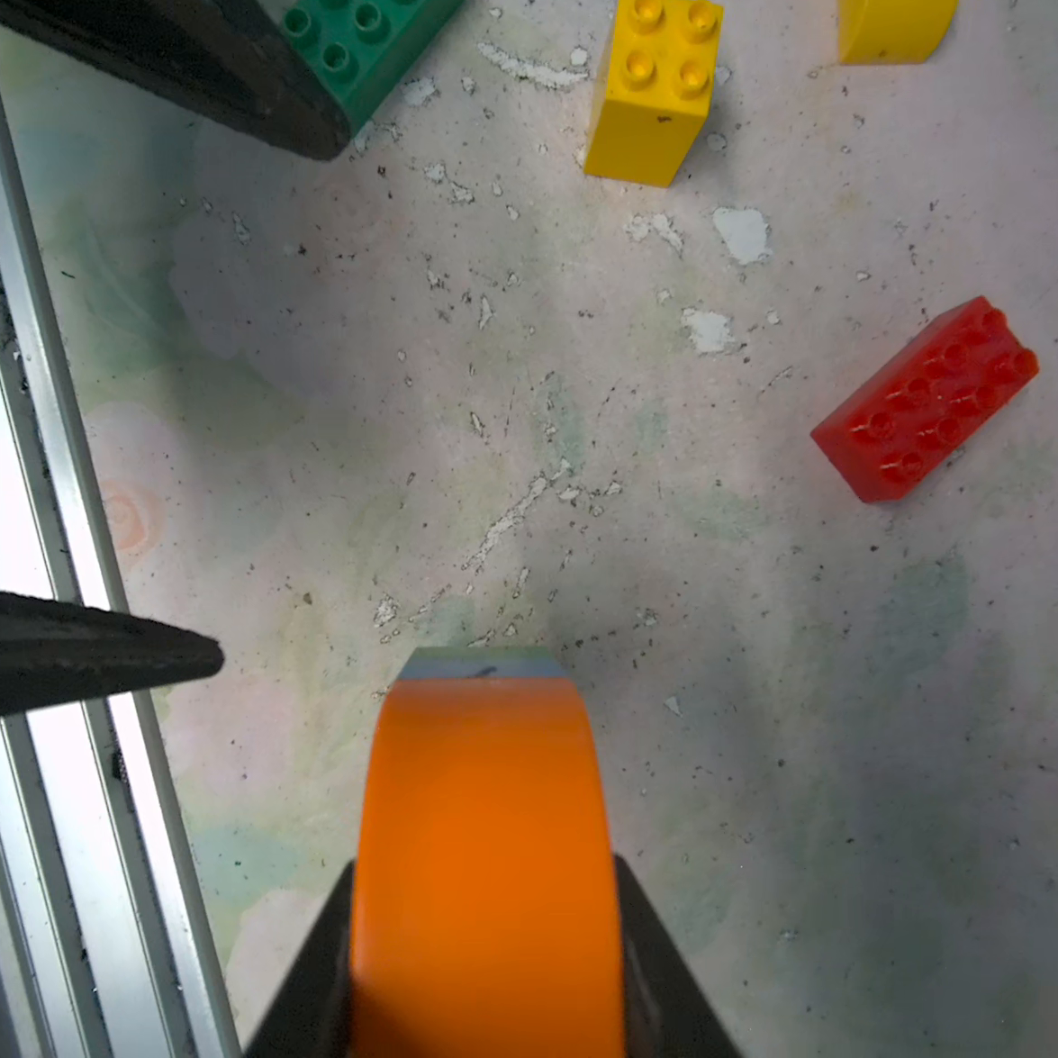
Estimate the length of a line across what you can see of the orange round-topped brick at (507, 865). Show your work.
Physical size ~ 3.2 cm
Edges: (356, 865), (612, 865)
Size in pixels = 612 - 356 = 256 px
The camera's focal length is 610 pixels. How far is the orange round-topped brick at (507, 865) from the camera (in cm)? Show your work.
Distance from the camera = focal length * physical size / size in pixels = 610 * 3.2 / 256 = 7.6 cm
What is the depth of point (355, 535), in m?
0.221
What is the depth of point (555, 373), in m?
0.222
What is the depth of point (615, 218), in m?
0.222
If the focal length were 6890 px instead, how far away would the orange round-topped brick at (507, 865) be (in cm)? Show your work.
Distance from the camera = focal length * physical size / size in pixels = 6890 * 3.2 / 256 = 86.1 cm
